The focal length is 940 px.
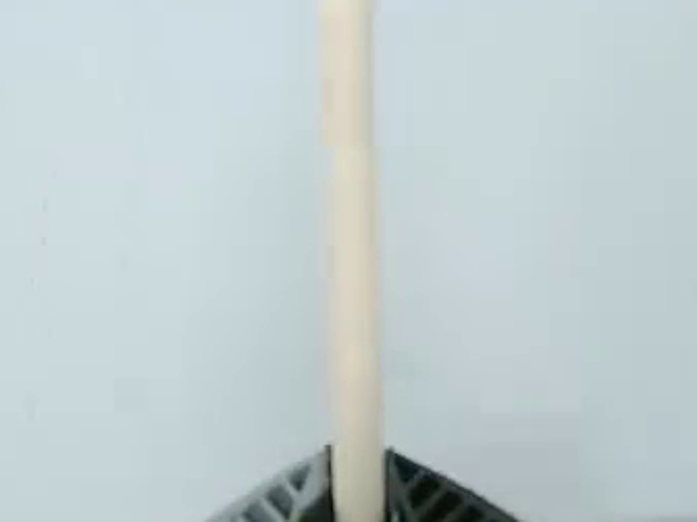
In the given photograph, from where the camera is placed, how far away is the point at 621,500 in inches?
18.61

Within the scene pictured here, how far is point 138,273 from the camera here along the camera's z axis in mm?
375

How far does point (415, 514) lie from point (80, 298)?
0.963 ft

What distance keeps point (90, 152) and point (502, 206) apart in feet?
0.513

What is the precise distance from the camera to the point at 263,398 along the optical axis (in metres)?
0.419

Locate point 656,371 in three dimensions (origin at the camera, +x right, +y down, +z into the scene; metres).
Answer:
(0.149, 0.053, 0.440)

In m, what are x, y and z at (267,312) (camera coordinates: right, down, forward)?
(-0.033, 0.022, 0.394)

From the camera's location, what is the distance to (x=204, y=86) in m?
0.332

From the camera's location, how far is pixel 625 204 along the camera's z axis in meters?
0.384

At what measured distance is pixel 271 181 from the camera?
0.358 metres

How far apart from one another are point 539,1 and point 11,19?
0.172 meters

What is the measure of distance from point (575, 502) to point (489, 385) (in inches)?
3.66

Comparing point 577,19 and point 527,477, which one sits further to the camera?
point 527,477

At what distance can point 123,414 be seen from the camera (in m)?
0.415

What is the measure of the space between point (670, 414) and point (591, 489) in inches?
2.26

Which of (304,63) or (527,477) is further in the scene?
(527,477)

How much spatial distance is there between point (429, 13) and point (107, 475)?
0.816 ft

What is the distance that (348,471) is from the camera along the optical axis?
0.115 metres

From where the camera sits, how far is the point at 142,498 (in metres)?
0.439

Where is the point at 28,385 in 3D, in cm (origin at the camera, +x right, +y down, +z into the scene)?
(-13.1, 5.2, 40.0)
